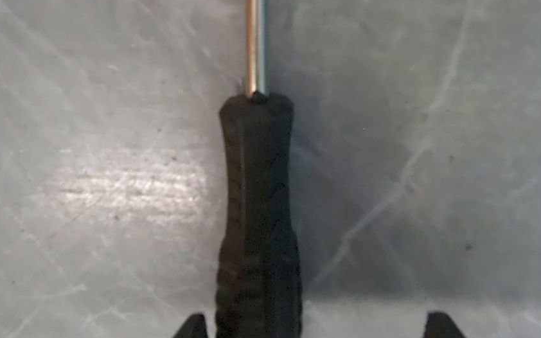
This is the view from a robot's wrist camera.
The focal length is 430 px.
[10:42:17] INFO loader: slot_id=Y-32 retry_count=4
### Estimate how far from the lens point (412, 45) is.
approximately 3.5 inches

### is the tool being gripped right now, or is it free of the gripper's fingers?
free, not gripped

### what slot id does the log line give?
the slot id in the log line is Y-32.

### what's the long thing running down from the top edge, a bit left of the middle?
a screwdriver

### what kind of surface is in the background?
it's a grey surface with pale, marble-like veins.

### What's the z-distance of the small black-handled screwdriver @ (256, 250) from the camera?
approximately 3.8 inches

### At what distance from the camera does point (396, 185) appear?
approximately 4.0 inches

